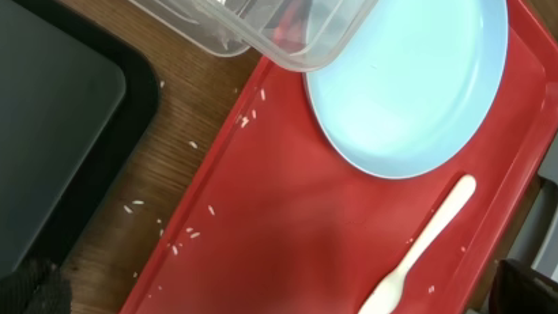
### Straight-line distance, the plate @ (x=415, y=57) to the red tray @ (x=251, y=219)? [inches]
Approx. 6.7 in

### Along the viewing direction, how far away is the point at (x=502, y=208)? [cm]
Approx. 41.6 cm

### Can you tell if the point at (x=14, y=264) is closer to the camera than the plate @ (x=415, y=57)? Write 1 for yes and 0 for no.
1

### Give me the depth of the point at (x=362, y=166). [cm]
Approx. 31.5 cm

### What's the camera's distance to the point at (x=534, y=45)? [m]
Approx. 0.383 m

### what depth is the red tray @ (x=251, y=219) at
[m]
Approx. 0.299 m

